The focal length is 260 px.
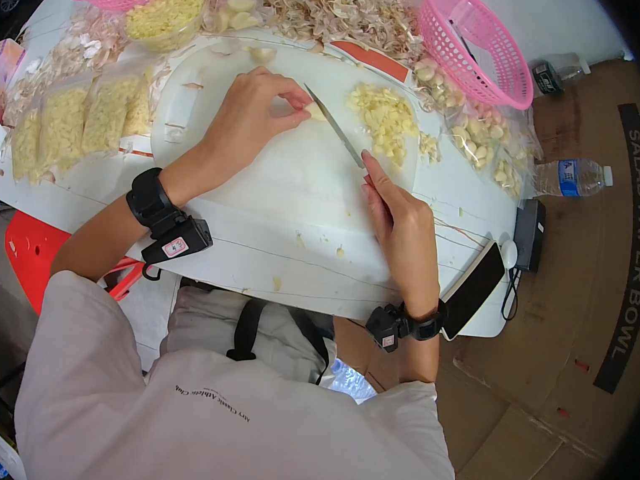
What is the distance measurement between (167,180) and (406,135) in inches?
10.86

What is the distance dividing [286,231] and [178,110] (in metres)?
0.188

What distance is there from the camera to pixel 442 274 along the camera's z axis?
0.343 m

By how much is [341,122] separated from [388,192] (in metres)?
0.106

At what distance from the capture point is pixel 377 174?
0.243m

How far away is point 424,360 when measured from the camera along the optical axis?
31.0 centimetres

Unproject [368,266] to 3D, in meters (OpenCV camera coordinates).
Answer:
(0.058, 0.032, 0.305)

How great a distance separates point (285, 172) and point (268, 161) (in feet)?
0.070

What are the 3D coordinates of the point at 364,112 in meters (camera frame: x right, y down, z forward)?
(0.057, -0.152, 0.280)

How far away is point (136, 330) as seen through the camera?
897mm

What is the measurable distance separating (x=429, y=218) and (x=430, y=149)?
0.140 meters

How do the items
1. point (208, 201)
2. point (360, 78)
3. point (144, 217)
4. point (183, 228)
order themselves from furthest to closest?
point (360, 78) > point (208, 201) > point (183, 228) > point (144, 217)

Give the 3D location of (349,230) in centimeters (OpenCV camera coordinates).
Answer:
(3.5, -1.1, 29.6)

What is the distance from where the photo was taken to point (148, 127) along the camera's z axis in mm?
217

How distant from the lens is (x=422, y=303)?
0.260 metres

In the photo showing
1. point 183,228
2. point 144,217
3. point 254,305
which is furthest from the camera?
point 254,305

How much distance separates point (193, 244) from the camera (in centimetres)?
21.8

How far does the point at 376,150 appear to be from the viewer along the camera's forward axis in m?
0.291

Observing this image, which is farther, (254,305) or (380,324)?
(254,305)

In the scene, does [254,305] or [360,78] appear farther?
[254,305]

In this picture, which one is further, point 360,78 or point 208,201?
point 360,78

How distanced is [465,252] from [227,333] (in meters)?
0.376

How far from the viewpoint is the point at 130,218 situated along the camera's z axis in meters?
0.189
